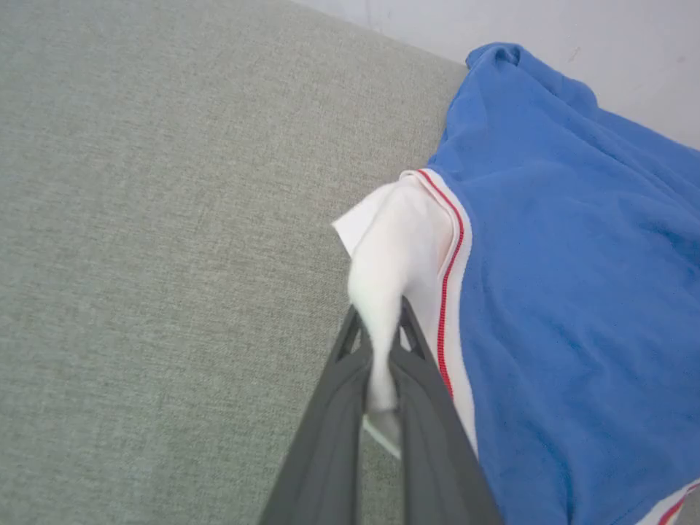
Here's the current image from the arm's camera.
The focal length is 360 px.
Under 200 mm from the camera, the pale wall at column 659, row 43? (yes/no) Answer: No.
Give the depth of pixel column 96, row 203 relative to the camera. (Unit: mm) Answer: I'd say 173 mm.
Work out whether pixel column 325, row 337 or pixel column 625, row 148 is the more distant one. Answer: Pixel column 625, row 148 sits farther back.
whats closer to the camera pixel column 531, row 253 or pixel column 249, row 334 Answer: It looks like pixel column 249, row 334 is nearer.
depth from camera for pixel column 284, row 316
(Unit: mm) Answer: Depth: 162 mm.
